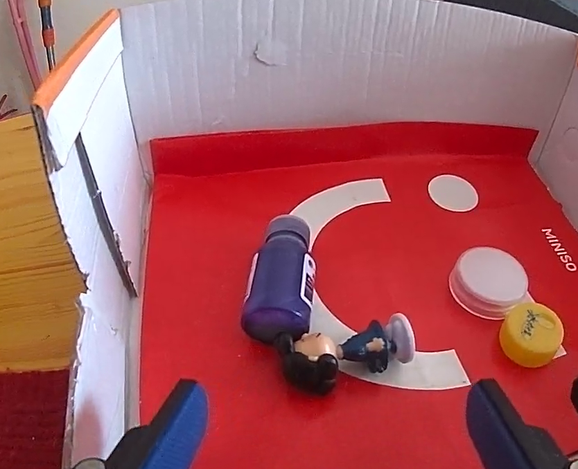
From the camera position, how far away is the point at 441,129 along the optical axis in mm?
254

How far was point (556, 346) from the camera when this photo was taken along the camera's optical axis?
15.5cm

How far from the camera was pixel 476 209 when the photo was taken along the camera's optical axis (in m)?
0.238

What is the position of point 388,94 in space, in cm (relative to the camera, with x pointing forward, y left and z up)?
(23.7, -5.7, 8.4)

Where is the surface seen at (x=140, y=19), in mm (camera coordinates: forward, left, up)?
(183, 75, 107)

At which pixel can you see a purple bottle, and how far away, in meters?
(278, 284), 0.163 meters

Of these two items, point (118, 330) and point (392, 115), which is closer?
point (118, 330)

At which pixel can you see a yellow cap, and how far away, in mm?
(530, 333), 161 mm

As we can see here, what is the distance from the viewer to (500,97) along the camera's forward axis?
9.42 inches

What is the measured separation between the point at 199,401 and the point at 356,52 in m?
0.194

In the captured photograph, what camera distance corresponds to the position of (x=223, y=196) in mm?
238

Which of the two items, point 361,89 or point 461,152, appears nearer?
point 361,89

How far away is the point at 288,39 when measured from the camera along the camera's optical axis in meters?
0.208

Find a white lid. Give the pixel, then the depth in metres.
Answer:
(488, 277), 0.187 metres

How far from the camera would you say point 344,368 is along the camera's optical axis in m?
0.165

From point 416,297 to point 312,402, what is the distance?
0.073m

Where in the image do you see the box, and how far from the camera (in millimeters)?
(335, 50), 216 millimeters

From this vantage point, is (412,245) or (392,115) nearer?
(412,245)

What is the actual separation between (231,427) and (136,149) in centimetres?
15.6

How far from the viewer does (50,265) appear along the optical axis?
0.212m

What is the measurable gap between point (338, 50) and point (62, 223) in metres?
0.166
